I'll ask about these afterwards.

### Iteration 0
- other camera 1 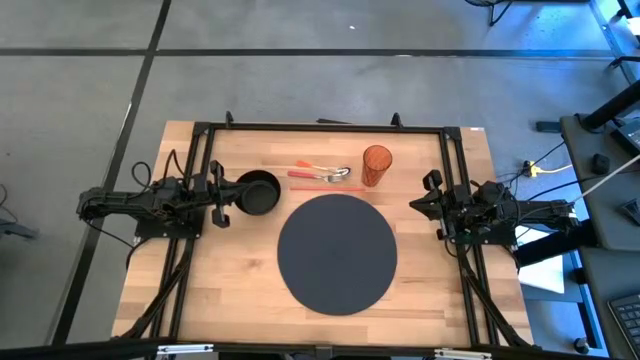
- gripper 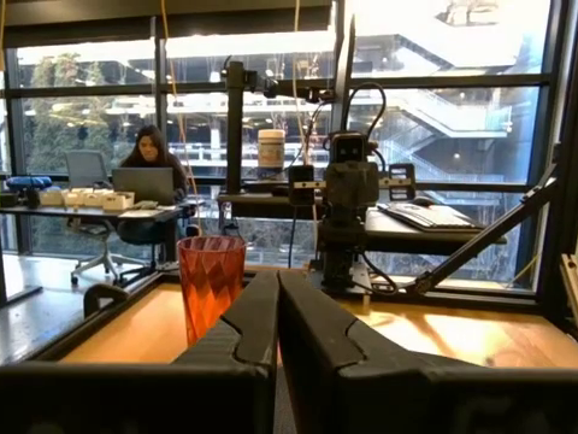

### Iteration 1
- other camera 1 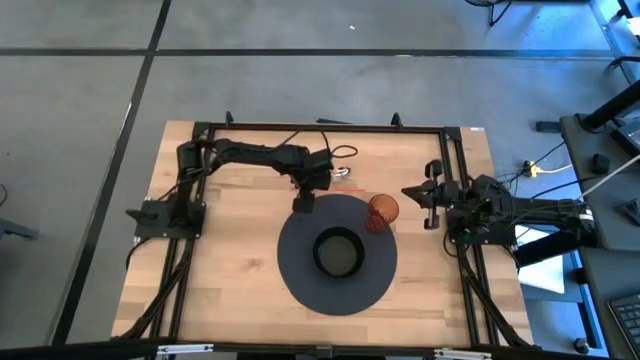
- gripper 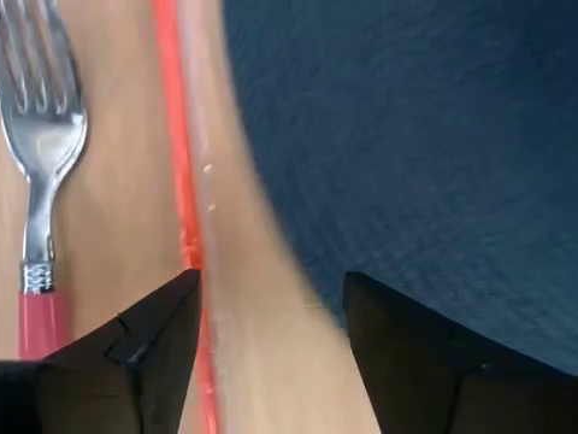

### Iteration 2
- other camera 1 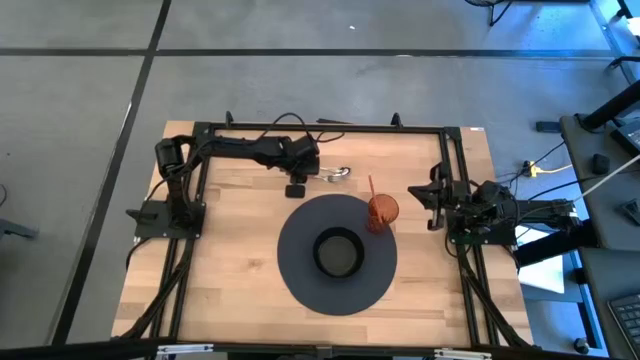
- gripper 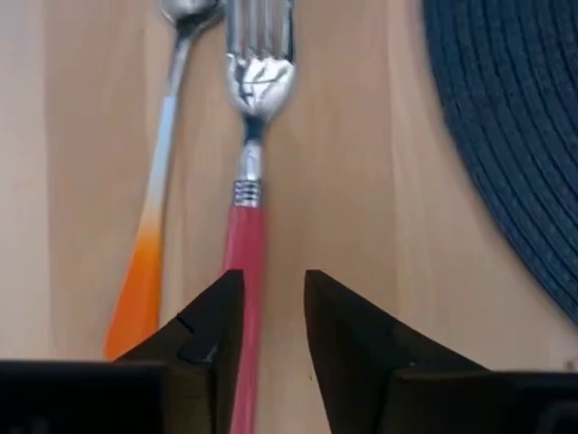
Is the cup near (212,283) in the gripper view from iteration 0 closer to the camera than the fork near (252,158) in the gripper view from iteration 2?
No.
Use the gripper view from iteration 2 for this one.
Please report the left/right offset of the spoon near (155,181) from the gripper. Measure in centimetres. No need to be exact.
Left: 4 cm.
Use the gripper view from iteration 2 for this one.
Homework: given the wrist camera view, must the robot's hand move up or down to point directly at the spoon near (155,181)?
Up.
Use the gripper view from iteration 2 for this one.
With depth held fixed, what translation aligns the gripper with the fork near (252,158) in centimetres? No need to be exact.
Left: 1 cm, up: 3 cm.
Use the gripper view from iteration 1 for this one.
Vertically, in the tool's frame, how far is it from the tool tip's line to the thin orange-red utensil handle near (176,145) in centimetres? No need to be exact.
Up: 4 cm.
